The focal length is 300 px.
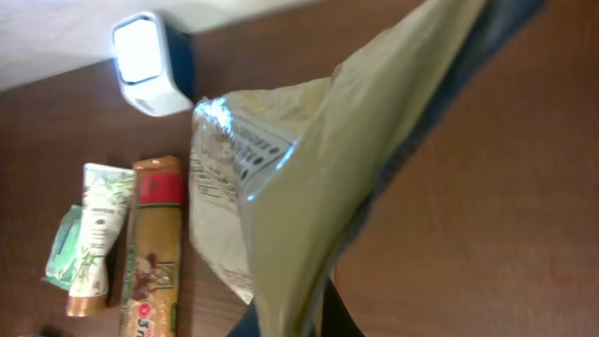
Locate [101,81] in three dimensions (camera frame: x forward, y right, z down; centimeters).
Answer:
(58.6, -38.0, -16.6)

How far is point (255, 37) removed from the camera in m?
0.447

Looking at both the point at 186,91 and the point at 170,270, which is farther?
the point at 186,91

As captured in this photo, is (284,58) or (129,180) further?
(129,180)

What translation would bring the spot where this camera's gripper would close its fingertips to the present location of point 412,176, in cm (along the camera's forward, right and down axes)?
(22.0, 12.0, -2.5)

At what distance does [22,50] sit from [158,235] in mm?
500

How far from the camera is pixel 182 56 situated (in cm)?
45.4

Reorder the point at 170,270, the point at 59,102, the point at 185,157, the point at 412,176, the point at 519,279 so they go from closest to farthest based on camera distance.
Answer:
the point at 519,279 → the point at 412,176 → the point at 170,270 → the point at 185,157 → the point at 59,102

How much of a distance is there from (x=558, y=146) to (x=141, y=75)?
1.618ft

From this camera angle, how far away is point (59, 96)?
2.094 ft

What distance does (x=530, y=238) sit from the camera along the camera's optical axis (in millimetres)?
262

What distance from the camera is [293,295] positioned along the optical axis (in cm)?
7.0

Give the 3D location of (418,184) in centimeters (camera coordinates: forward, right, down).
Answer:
(31.0, 12.5, 1.8)

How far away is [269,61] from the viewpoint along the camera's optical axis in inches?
16.79

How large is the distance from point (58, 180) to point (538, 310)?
736 mm

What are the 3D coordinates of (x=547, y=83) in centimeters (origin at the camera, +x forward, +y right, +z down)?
(28.4, 23.7, -7.9)

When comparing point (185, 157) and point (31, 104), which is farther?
point (31, 104)

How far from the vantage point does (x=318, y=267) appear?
2.84 inches

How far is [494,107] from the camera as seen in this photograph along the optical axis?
298 millimetres

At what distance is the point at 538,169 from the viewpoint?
0.272 m

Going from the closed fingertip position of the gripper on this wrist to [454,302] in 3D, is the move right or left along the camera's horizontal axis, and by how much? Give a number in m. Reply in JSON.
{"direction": "right", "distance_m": 0.144}

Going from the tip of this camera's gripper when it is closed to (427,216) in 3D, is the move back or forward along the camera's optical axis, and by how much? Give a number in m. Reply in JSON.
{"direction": "forward", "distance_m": 0.205}

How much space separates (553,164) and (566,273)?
0.305 feet

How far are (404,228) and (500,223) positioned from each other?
0.083m

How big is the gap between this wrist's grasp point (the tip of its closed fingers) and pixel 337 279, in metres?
0.246

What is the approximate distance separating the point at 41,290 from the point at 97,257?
0.682 ft

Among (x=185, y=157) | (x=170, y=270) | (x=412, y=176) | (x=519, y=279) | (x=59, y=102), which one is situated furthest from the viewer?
(x=59, y=102)
